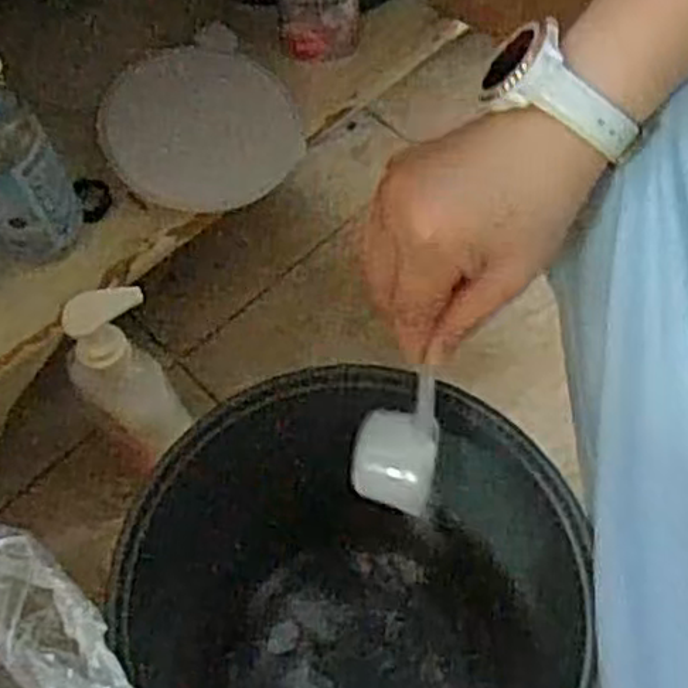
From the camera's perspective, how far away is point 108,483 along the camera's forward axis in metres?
0.738

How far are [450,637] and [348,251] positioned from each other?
32.4cm

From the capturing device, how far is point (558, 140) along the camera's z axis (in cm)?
36.3

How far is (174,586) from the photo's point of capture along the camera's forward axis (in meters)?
0.672

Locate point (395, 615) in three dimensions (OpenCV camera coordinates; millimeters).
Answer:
(35, 188, 681)

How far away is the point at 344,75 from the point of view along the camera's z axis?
2.421 ft

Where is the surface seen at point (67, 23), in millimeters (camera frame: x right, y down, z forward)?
(-214, -247, 701)

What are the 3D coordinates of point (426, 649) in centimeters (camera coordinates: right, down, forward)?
(5.6, 20.8, 67.2)

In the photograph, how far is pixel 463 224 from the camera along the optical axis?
35.6cm

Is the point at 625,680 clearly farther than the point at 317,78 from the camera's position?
No

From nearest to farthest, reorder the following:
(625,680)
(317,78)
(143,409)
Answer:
(625,680)
(143,409)
(317,78)

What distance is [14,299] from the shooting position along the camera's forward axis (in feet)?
2.215

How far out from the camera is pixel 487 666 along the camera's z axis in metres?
0.666

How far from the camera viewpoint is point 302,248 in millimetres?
819

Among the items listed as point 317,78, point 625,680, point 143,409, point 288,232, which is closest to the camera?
point 625,680

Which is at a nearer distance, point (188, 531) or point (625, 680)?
point (625, 680)

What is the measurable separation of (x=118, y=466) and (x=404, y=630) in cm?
25.0

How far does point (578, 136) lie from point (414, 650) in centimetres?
42.8

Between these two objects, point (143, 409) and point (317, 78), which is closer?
point (143, 409)

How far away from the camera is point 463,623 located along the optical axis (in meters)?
0.677

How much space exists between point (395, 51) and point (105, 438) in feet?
1.250

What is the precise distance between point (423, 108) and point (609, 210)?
51.1cm

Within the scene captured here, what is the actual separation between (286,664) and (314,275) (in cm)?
31.4
